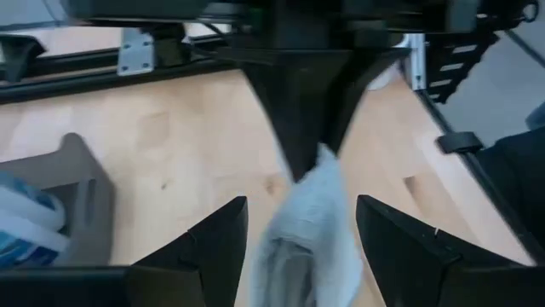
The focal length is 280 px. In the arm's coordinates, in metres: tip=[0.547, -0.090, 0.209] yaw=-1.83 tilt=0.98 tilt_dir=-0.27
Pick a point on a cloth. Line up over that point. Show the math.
Cloth: at (306, 243)
Spot straight below the gripper: (297, 220)
Gap right in the image ~ 0.004 m
Gap up in the image ~ -0.009 m
Image right, in the arm's axes = (cos(yaw), sin(yaw)) = (cos(-1.83), sin(-1.83)) = (-0.256, -0.967)
Image up, in the arm's axes = (-sin(yaw), cos(yaw)) = (0.967, -0.256)
Move = gap right * image right + gap up * image up = 0.004 * (-0.256, -0.967) + (-0.009) * (0.967, -0.256) = (-0.010, -0.002) m
Goal = tip + move = (0.547, -0.090) + (-0.010, -0.002) = (0.537, -0.092) m
Distance to move = sqrt((-0.010)**2 + (-0.002)**2) = 0.010 m
Lined up to begin with (within 0.02 m)? 0.010 < 0.02, so yes
